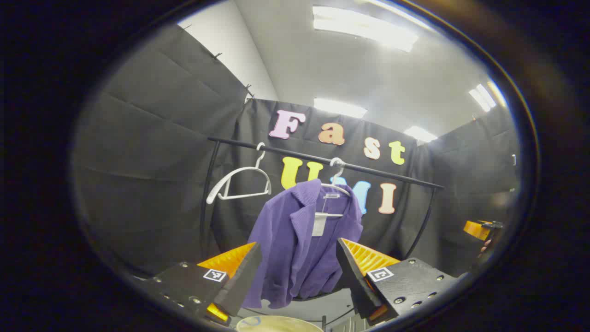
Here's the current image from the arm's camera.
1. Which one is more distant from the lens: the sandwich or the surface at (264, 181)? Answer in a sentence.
I don't see the sandwich anywhere in the frame.
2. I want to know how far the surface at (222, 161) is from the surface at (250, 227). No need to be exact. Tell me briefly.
Best guess: 0.68 m.
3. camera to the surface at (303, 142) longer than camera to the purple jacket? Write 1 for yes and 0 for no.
1
